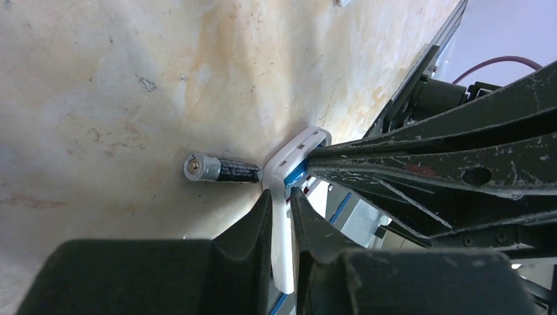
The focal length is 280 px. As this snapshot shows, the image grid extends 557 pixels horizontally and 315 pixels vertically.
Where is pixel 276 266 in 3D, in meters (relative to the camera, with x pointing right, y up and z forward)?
(-0.005, -0.076, 0.198)

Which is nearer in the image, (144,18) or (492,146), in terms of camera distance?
(144,18)

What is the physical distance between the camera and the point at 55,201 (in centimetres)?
7.0

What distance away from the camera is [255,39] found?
0.107 m

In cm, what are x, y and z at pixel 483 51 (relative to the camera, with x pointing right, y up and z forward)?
(41.9, 22.2, 58.8)

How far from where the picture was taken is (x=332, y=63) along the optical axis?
0.170 m

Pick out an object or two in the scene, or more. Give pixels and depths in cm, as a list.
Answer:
- remote control [289,164]: 14.8 cm

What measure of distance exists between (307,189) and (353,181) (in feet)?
0.110

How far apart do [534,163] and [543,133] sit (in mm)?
16

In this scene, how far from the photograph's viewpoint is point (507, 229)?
0.121 m

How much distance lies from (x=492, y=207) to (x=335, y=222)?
20.6 centimetres

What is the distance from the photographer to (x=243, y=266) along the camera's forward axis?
0.044 metres

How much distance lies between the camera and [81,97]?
0.066m

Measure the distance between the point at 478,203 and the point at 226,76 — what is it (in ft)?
0.408

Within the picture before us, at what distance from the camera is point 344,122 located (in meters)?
0.230

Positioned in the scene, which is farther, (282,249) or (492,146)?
(282,249)

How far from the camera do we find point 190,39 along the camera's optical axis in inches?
3.29

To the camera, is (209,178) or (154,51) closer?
(154,51)
